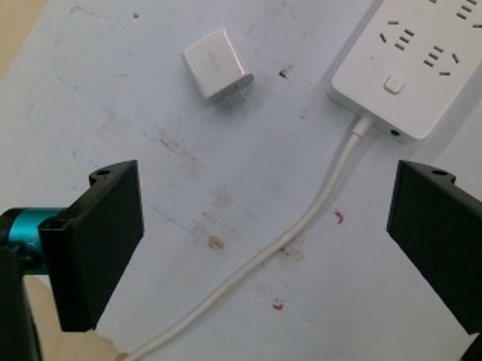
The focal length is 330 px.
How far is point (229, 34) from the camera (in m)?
0.280
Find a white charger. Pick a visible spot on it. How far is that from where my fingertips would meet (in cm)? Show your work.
Where the fingertips would meet: pixel (264, 198), depth ≈ 11.4 cm
White charger: pixel (221, 72), depth ≈ 27.9 cm
Forward = object depth − fingertip depth = 27.9 − 11.4 = 16.5 cm
Right of the fingertips ≈ -2.2 cm
Down from the fingertips ≈ -9.4 cm
Total distance = √(forward² + right² + down²) = √(16.5² + (-2.2)² + (-9.4)²) = 19.1 cm
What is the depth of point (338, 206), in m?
0.291
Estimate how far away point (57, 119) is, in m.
0.332
